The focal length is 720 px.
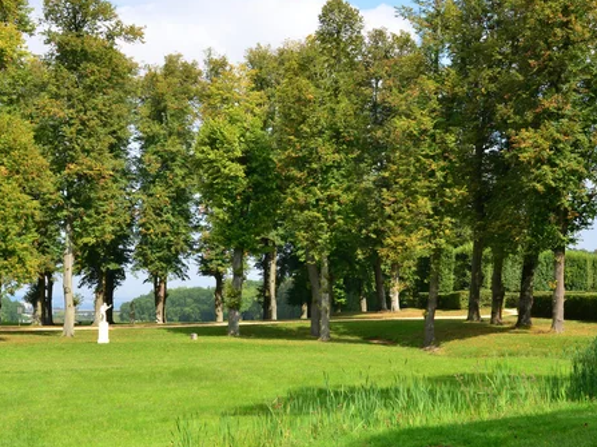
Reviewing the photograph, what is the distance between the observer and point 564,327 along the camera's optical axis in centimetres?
3584

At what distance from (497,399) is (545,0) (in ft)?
82.3

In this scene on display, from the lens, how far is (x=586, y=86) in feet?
116

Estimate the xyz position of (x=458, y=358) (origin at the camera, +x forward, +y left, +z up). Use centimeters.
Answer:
(3021, -671, -566)

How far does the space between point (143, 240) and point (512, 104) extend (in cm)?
3343

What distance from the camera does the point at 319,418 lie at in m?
14.9

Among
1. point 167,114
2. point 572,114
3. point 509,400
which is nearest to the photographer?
point 509,400

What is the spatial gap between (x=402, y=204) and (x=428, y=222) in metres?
2.20

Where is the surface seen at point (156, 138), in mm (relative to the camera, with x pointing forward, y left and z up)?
(58762, 11605, 7004)

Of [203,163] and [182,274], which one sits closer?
[203,163]

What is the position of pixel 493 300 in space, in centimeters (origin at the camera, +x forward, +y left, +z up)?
(4121, -1111, -442)

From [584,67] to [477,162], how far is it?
8.08 meters

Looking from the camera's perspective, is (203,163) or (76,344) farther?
(203,163)

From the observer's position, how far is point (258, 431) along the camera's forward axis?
551 inches

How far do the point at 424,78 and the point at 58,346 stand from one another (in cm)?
2411

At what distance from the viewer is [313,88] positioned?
4142 cm

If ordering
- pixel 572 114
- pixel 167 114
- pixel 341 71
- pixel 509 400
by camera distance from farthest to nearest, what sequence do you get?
pixel 167 114 → pixel 341 71 → pixel 572 114 → pixel 509 400

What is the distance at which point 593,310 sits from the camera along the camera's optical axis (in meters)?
41.3

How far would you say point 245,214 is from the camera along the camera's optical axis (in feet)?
149

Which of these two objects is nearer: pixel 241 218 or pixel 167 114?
pixel 241 218

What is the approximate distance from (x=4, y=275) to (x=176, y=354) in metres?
13.5

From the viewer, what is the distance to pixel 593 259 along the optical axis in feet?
192

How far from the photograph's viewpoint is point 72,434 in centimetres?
1597
